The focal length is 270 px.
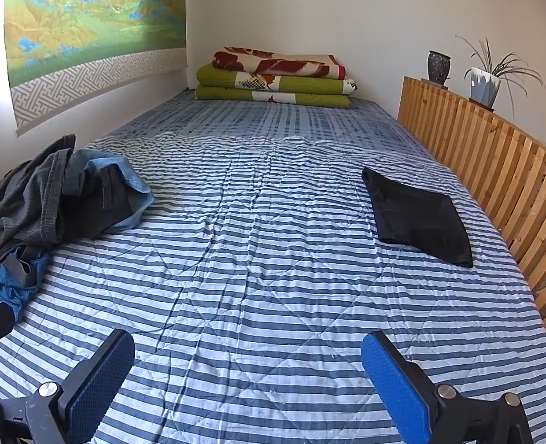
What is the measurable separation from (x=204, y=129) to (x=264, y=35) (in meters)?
1.121

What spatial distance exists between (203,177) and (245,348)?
1.478ft

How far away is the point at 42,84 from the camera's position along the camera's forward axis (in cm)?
55.3

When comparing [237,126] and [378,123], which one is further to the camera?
[378,123]

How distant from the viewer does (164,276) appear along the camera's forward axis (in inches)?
15.49

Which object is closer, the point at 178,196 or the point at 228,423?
the point at 228,423

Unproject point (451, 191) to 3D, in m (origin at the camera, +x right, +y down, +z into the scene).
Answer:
(0.527, -0.104, 0.676)

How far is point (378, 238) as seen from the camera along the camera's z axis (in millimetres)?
473

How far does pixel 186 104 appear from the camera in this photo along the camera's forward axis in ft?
4.673

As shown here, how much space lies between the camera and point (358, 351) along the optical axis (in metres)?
0.306

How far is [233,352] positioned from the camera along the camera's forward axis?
30.0 centimetres

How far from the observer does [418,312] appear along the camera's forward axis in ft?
1.160

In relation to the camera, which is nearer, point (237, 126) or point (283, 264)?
point (283, 264)

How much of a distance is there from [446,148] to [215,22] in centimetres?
165.7

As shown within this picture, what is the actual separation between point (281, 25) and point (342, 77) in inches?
26.07

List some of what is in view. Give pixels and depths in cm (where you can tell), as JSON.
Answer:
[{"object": "wooden slatted rail", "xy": [510, 177]}, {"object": "blue-and-white striped quilt", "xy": [246, 265], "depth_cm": 41.8}]

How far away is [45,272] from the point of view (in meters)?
0.373

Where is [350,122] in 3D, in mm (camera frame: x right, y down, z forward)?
(367, -473, 1188)
